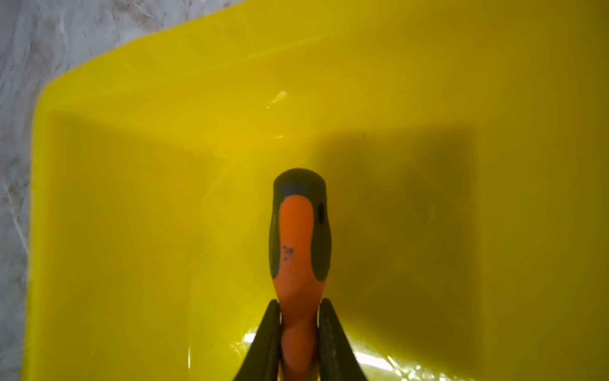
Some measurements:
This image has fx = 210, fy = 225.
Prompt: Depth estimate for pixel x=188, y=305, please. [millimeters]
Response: 139

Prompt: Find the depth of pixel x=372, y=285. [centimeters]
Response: 10.6

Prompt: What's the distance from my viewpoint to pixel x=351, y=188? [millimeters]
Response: 110

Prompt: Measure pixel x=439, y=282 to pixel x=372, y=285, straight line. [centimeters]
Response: 2.9

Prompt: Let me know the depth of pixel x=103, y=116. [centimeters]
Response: 8.6

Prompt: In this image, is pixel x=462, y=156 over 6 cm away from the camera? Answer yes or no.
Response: yes

